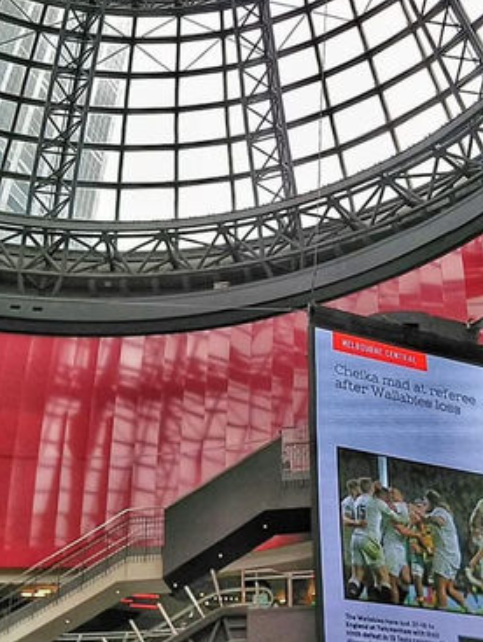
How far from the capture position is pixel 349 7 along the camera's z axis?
46.9 meters

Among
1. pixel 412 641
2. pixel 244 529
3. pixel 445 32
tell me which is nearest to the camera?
pixel 412 641

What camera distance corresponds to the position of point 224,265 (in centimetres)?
4669

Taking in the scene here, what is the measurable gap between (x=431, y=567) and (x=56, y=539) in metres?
23.6

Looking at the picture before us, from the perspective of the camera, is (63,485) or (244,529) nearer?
(244,529)

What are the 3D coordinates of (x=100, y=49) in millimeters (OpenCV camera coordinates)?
(-5926, -11448, 50413)

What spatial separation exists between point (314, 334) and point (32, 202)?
83.6ft

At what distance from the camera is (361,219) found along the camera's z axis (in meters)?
44.4

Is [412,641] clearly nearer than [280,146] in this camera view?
Yes

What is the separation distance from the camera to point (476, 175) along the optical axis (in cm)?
4099

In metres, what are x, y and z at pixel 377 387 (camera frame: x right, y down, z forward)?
(2.87, 1.40, 25.12)

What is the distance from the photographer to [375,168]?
145ft

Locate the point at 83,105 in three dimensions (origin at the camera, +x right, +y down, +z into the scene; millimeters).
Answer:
(-6513, -8883, 49348)

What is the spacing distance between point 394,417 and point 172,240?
23815 millimetres

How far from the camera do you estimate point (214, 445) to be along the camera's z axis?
44.1m

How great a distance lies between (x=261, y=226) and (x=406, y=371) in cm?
2149

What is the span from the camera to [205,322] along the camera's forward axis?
152 feet

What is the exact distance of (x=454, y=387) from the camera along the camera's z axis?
26.0 m

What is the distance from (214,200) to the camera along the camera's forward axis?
4907cm

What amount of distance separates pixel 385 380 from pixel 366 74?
2367 cm

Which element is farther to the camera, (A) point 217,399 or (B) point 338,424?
(A) point 217,399

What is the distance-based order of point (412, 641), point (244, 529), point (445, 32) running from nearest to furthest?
point (412, 641) → point (244, 529) → point (445, 32)

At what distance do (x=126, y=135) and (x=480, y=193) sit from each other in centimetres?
1655
